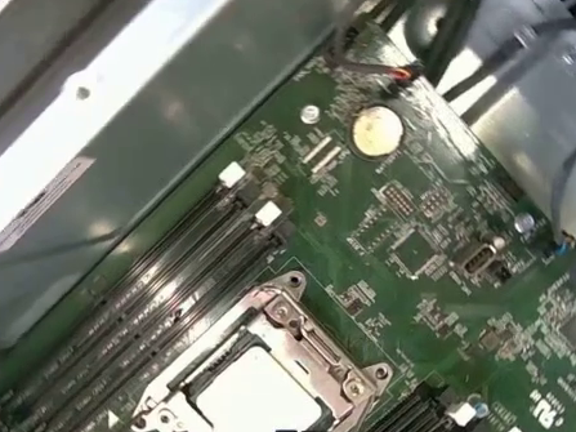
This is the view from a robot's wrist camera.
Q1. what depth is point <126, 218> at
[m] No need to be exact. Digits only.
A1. 0.20

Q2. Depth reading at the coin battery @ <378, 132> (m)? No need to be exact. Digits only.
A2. 0.21

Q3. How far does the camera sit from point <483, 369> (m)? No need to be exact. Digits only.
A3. 0.22

